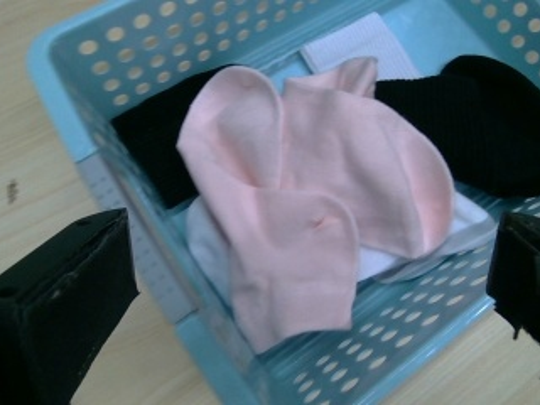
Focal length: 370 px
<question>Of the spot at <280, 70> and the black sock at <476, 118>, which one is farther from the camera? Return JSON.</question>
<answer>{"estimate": "spot at <280, 70>"}</answer>
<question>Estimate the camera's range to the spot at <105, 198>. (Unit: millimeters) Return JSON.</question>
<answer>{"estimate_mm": 151}</answer>
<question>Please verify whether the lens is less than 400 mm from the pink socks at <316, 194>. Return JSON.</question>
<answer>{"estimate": true}</answer>
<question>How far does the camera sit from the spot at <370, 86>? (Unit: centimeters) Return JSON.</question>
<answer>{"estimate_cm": 20}</answer>
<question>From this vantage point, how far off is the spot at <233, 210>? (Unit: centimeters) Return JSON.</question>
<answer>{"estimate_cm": 20}</answer>
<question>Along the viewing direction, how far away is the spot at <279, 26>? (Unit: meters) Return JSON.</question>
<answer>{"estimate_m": 0.25}</answer>
